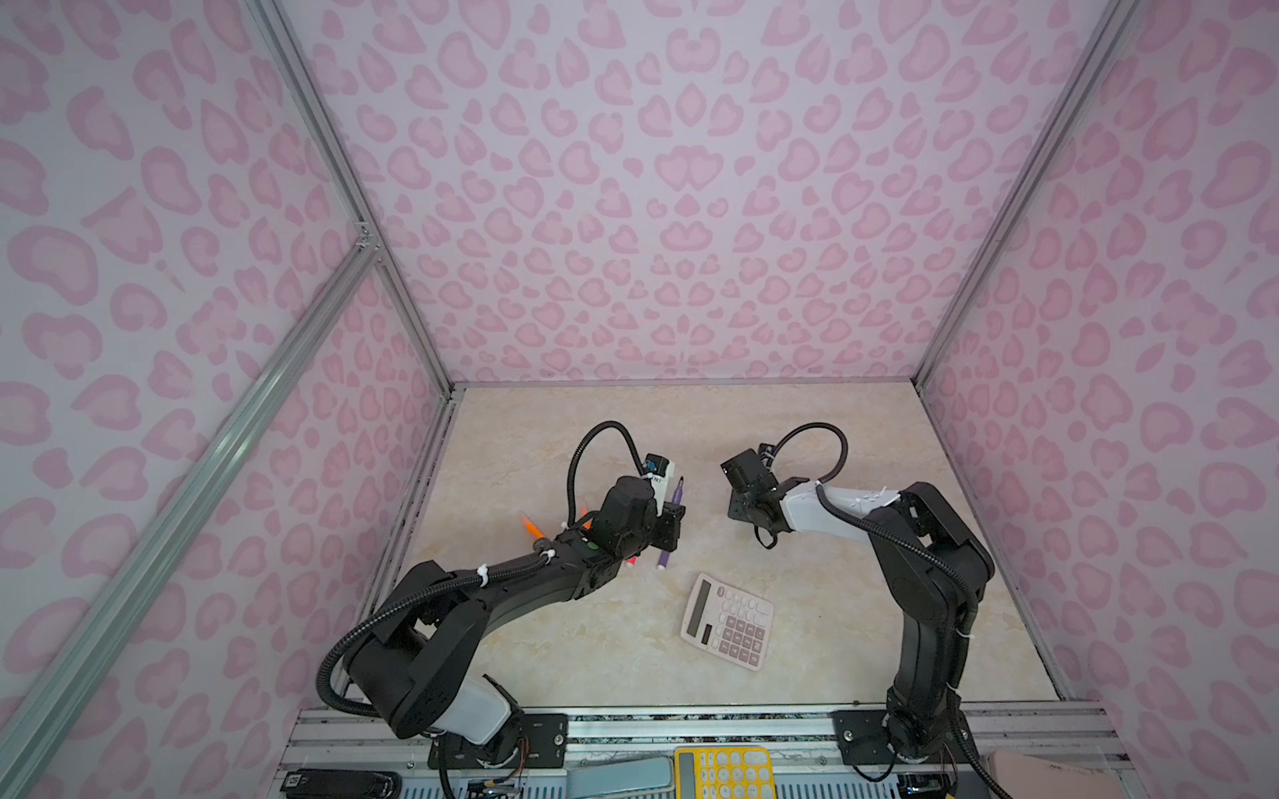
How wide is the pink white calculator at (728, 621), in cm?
14.8
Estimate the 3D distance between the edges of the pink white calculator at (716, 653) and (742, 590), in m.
0.114
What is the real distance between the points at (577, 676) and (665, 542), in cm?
26.9
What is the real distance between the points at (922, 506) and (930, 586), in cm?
10.0
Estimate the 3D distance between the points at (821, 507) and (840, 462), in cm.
13.9
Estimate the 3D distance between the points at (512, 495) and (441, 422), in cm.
31.1
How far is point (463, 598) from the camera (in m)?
0.476
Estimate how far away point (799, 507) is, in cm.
68.8
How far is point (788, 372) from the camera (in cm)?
125.5
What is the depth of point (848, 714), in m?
0.771
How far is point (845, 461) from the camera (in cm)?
76.6
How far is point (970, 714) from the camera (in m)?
0.777
